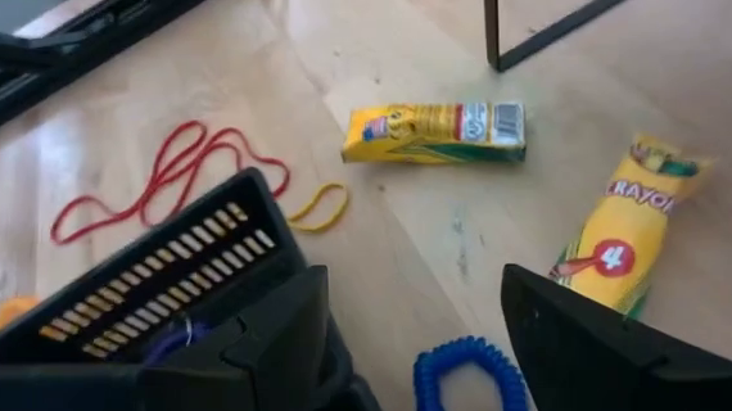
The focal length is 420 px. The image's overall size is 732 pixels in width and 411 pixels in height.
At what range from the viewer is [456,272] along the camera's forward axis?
0.197 metres

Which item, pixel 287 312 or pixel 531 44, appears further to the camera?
pixel 531 44

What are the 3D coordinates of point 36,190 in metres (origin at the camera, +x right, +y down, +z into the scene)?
(-0.268, -0.012, 0.340)

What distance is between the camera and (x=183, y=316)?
22.8 centimetres

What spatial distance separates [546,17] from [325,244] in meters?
0.197

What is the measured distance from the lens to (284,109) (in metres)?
0.293

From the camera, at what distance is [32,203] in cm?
33.4

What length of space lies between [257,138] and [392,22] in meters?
0.129

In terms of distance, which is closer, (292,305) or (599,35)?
(292,305)

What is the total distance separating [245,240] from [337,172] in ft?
0.219

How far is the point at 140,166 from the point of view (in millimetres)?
313

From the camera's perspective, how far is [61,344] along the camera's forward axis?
212 millimetres

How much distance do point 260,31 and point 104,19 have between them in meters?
0.170

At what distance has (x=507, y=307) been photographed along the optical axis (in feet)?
0.330

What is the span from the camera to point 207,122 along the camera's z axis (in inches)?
12.34

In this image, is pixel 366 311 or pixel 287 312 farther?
pixel 366 311

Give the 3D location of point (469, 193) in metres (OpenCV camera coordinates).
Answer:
(0.054, -0.006, 0.216)
